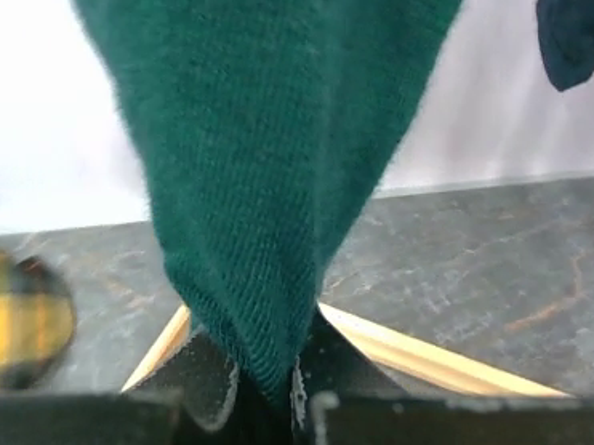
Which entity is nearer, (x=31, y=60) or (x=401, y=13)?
(x=401, y=13)

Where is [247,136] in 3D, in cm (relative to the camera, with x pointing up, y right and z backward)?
(1.0, -0.6, -7.5)

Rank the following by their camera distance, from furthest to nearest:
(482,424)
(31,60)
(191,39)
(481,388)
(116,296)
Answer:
(116,296), (31,60), (481,388), (191,39), (482,424)

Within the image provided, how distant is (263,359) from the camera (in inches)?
3.60

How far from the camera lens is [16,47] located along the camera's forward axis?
513mm

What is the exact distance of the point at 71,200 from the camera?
0.645m

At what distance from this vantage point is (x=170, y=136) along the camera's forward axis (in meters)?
0.075

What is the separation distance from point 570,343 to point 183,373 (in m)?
0.511

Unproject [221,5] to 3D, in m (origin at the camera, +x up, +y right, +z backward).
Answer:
(0.025, -0.009, -0.070)

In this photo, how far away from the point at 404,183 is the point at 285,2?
23.48 inches

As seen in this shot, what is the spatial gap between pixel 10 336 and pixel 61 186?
0.178 meters

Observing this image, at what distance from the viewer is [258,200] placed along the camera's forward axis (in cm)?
7.8

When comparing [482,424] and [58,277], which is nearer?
[482,424]

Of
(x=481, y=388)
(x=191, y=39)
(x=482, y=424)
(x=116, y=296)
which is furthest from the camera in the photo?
(x=116, y=296)

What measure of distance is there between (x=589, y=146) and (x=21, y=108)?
557mm

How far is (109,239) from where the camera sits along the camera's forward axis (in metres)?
0.624

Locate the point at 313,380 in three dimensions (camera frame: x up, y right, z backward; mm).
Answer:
(-21, 2, -83)

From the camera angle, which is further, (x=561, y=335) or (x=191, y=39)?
(x=561, y=335)

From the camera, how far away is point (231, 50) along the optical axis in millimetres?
72

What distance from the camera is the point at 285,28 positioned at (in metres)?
0.072

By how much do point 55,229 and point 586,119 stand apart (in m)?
0.544

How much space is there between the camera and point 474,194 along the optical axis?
25.49 inches

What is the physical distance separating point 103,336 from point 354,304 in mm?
223
